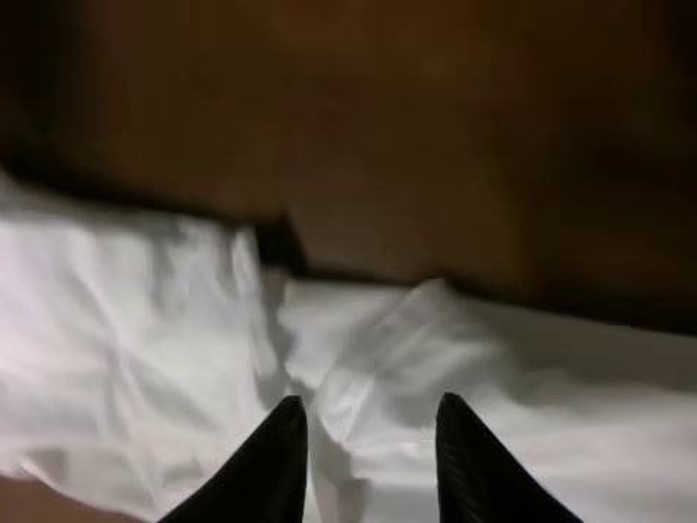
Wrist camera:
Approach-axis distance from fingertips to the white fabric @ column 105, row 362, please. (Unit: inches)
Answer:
Around 4.6 inches forward.
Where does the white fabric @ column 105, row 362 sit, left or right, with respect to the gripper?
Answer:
The answer is left.
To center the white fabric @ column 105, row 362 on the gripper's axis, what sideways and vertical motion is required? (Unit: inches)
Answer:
Move the gripper 5.2 inches left and 2.8 inches down.
